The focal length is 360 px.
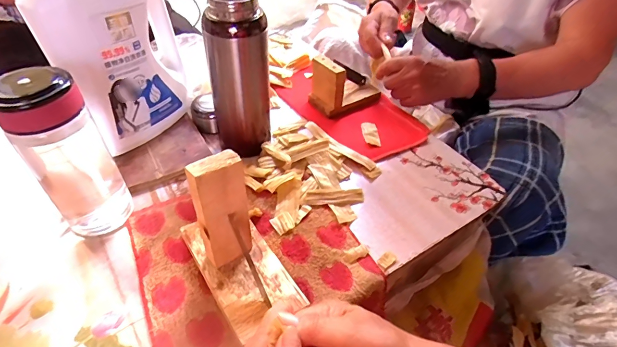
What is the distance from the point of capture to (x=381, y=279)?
384 millimetres

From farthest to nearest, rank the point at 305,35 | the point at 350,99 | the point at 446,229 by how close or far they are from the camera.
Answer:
the point at 305,35 → the point at 350,99 → the point at 446,229

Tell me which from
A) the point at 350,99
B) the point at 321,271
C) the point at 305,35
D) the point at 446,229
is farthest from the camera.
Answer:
the point at 305,35

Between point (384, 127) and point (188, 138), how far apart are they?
0.954ft

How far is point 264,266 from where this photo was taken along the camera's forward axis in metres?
0.37

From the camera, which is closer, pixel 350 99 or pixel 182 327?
pixel 182 327

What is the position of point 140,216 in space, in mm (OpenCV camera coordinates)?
(-195, 51, 423)

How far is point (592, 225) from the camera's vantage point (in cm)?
108.7

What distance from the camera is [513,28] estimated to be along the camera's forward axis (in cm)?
63.7

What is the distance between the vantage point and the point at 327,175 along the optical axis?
47.4 centimetres

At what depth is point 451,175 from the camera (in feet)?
1.66

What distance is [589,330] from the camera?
53.9cm

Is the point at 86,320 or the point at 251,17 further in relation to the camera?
the point at 251,17

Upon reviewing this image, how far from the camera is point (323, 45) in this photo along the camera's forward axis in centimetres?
83.0

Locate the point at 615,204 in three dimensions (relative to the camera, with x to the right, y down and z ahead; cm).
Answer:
(94.0, 9.4, 111.4)

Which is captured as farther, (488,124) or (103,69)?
(488,124)

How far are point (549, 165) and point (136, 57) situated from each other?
0.60 m

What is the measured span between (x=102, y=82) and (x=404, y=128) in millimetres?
411

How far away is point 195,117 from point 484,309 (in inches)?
20.97

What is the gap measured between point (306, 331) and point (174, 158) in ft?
1.02

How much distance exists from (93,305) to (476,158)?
1.882ft

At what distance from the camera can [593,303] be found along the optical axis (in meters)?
0.59

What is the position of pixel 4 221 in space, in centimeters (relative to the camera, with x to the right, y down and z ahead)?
(-34.4, 5.4, 41.1)
